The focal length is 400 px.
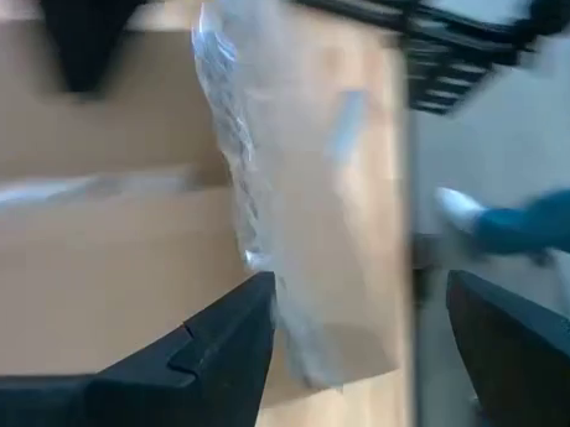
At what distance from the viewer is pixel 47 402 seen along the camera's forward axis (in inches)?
1.46

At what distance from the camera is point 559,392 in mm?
57

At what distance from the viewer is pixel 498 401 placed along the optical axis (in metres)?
0.075

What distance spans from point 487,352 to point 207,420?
0.056m

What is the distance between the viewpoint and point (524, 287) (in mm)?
1349

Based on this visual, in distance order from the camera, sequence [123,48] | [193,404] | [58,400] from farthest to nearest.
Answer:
[123,48] > [193,404] > [58,400]

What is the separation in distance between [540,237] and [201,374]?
1.049 m

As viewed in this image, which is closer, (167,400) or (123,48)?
(167,400)

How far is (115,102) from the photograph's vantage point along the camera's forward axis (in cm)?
28.7

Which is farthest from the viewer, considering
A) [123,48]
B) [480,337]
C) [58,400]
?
[123,48]

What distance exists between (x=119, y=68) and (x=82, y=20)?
3.4cm

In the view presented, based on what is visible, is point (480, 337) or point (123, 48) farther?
point (123, 48)

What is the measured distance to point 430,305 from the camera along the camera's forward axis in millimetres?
1345

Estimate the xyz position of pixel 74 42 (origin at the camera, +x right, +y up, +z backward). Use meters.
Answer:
(-0.120, 0.098, -0.243)

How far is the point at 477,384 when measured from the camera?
0.274 ft

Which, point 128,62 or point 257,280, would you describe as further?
point 128,62

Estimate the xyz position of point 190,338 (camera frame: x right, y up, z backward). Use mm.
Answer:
(-15, -21, -68)

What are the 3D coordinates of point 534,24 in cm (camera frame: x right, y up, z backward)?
(45.2, 34.5, -68.3)

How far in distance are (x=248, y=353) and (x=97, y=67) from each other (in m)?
0.236

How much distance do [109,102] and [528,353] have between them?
290 millimetres

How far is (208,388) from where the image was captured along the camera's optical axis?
62 millimetres

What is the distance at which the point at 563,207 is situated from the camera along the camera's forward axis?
2.745ft

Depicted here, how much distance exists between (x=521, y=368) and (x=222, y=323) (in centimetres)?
5.4
